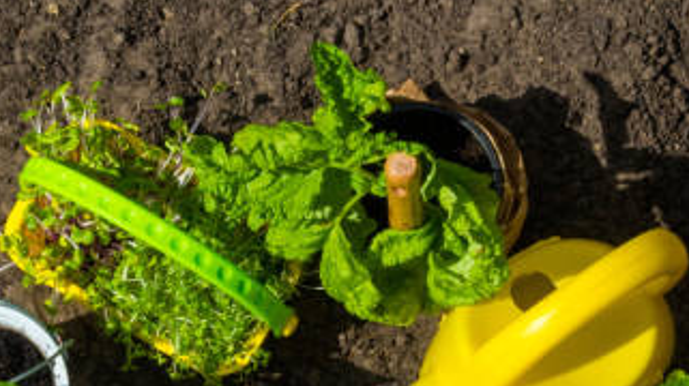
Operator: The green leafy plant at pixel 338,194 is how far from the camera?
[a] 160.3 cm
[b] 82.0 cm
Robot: [b]
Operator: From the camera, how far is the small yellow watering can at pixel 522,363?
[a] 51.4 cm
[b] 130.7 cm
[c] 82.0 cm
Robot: [c]
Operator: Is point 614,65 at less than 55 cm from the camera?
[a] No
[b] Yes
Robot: [a]
